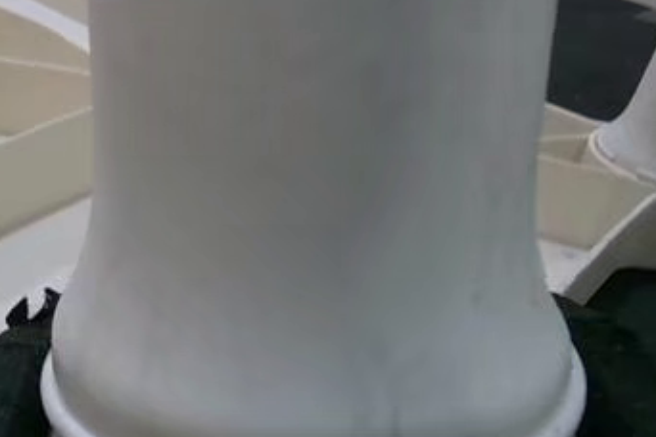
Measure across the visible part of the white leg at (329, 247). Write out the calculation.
Actual size ≈ 3.7 cm
Opposite edges: (85, 247), (536, 247)
Apparent size = 536 - 85 = 451 px
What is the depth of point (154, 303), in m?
0.060
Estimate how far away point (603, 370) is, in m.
0.069
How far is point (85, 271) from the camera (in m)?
0.066
